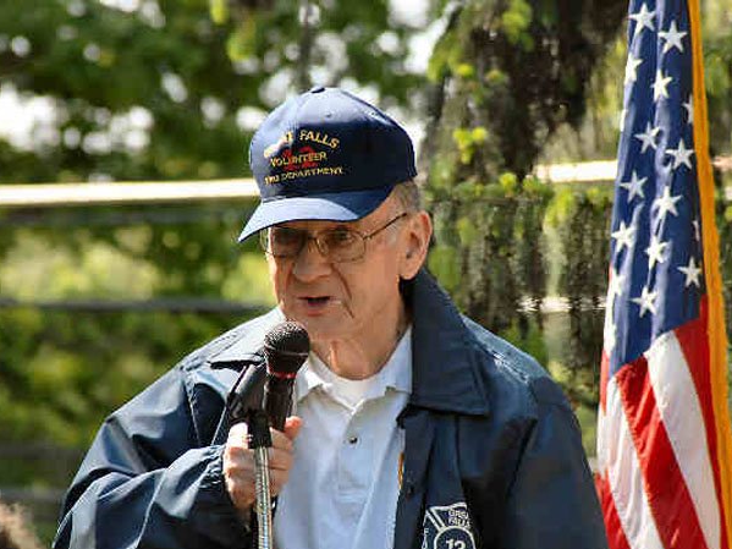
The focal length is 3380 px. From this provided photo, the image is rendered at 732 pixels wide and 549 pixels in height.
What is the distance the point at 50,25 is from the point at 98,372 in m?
2.83

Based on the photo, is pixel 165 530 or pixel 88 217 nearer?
pixel 165 530

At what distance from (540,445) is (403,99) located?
18.3 meters

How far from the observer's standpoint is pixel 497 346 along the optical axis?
265 inches

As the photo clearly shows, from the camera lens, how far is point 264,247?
6551 millimetres

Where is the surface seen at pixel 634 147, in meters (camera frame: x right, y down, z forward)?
(0.66, -0.31, 8.25)

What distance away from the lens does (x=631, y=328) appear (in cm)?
813

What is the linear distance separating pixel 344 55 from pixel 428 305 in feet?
62.4

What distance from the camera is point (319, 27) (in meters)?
24.0

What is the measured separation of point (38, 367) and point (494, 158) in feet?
51.9

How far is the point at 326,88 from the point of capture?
263 inches

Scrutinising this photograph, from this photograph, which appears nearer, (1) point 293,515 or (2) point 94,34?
(1) point 293,515

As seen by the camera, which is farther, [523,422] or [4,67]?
[4,67]

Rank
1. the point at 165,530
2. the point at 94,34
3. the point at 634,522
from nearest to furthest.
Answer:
1. the point at 165,530
2. the point at 634,522
3. the point at 94,34

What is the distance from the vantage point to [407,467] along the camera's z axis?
6.34m

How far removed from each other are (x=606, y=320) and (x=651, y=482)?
542 mm

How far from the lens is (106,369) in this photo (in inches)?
1006

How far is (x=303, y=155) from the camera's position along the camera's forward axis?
646cm

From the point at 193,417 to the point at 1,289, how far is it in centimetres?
1935

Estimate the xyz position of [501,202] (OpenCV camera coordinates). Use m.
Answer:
(0.38, -0.20, 9.48)

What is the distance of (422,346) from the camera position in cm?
663

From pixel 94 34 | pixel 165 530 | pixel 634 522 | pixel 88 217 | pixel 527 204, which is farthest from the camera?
pixel 94 34

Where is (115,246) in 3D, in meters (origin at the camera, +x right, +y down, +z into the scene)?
(-1.90, -0.21, 25.66)
